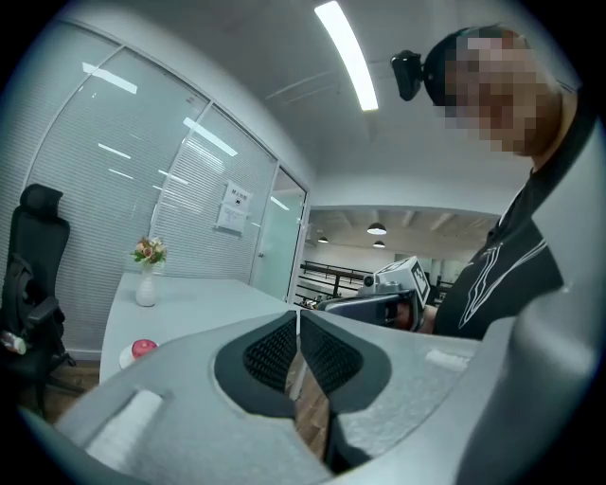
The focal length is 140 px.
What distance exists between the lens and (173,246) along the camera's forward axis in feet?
3.028

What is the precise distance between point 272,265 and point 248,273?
17.47 inches

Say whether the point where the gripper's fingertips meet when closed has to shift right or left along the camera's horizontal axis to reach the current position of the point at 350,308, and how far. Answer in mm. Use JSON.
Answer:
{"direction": "right", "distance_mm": 43}

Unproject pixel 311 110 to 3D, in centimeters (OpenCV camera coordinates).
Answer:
(16.4, -239.2, 207.4)

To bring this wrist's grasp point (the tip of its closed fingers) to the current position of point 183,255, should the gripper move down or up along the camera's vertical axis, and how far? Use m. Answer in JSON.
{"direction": "down", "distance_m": 0.068}

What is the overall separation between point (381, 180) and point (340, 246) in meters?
3.943

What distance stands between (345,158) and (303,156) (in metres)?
0.864

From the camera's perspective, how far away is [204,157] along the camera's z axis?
3.412 feet

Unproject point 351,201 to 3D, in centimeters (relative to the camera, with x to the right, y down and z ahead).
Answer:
(82.1, -65.6, 224.6)

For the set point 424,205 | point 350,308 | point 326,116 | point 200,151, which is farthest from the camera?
point 326,116

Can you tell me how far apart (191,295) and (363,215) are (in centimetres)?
553.5

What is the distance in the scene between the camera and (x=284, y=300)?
2.345 m

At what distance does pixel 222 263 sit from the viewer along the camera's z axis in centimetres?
132.7

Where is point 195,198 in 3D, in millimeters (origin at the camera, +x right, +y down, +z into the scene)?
(-921, -367, 1043)

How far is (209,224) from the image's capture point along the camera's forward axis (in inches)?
46.58

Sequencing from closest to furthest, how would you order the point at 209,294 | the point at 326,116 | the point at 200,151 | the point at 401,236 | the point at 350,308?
the point at 350,308
the point at 209,294
the point at 200,151
the point at 326,116
the point at 401,236

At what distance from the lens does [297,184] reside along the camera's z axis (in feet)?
7.830

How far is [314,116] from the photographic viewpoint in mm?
2192

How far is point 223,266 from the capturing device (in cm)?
133.9

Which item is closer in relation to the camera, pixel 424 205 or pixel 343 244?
pixel 424 205

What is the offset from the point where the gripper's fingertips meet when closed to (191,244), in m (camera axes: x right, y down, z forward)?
(-0.959, -0.019, 0.944)

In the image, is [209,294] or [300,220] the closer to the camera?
[209,294]

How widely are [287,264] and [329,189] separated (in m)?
1.545

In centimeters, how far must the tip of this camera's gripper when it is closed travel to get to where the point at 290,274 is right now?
239.8

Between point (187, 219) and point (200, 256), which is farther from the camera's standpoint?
point (200, 256)

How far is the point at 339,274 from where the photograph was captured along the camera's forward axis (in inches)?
92.75

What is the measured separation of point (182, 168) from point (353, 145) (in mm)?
2941
